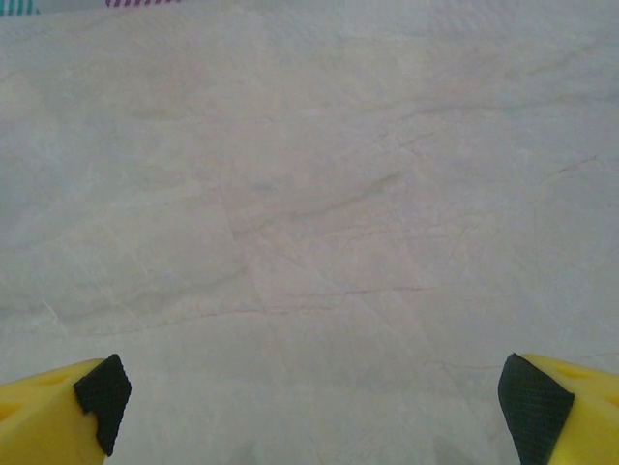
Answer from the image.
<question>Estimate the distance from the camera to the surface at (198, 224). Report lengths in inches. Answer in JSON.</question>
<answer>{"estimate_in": 8.0}</answer>
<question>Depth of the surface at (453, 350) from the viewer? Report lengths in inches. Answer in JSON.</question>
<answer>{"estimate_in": 5.9}</answer>
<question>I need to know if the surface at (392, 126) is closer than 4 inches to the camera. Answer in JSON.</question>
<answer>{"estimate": false}</answer>
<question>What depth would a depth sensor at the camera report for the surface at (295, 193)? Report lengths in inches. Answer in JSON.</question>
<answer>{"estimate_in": 8.2}</answer>
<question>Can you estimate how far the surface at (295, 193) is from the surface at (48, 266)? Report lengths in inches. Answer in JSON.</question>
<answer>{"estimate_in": 5.4}</answer>
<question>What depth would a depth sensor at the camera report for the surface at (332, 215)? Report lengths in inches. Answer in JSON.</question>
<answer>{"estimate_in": 7.7}</answer>
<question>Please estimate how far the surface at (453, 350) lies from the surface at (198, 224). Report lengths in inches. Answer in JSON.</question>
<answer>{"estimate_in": 5.4}</answer>
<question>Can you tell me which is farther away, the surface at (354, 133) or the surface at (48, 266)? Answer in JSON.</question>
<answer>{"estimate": "surface at (354, 133)"}</answer>
